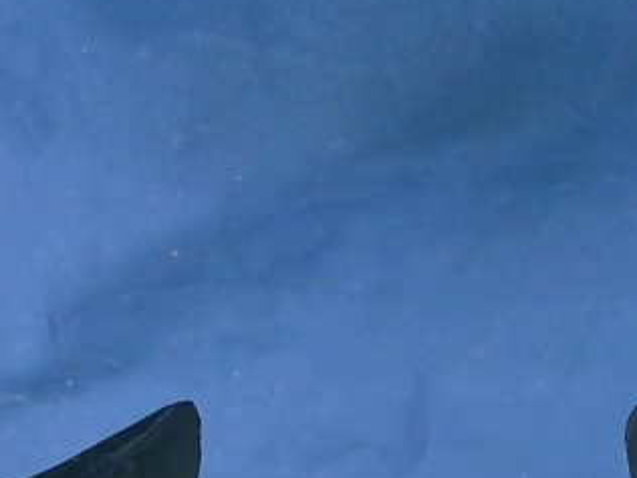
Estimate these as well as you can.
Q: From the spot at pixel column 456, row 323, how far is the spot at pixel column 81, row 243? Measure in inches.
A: around 4.2 in
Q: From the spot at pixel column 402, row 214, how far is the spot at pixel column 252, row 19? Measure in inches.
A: around 2.3 in
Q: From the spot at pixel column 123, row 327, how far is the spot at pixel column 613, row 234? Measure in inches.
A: around 5.7 in
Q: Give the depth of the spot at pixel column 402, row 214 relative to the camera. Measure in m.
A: around 0.205 m
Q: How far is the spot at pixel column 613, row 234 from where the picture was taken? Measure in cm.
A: around 19.9 cm
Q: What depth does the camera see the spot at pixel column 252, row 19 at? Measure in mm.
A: around 182 mm
